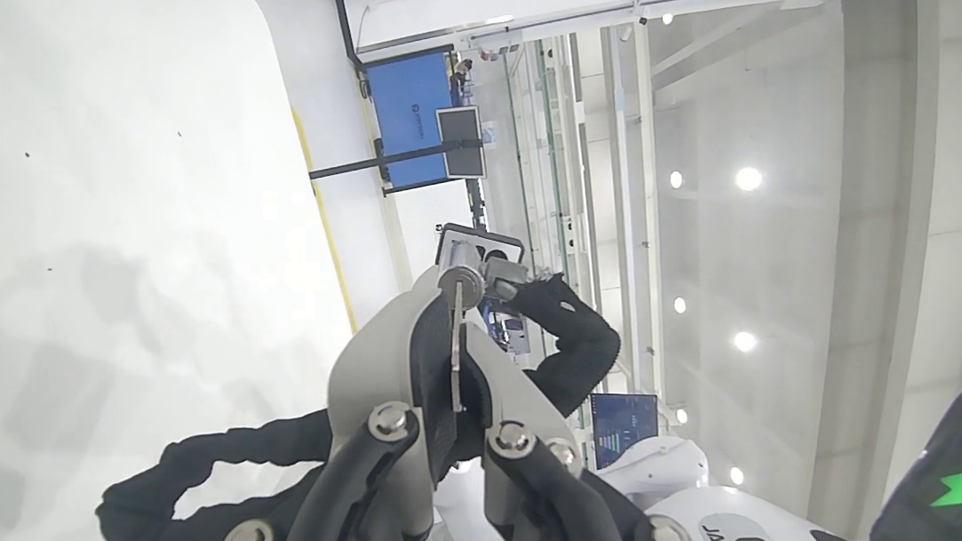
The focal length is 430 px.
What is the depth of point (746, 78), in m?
4.111
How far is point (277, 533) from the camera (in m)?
0.077
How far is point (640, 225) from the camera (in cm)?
542.6
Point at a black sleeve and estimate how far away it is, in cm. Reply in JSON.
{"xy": [586, 354], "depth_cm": 17.8}
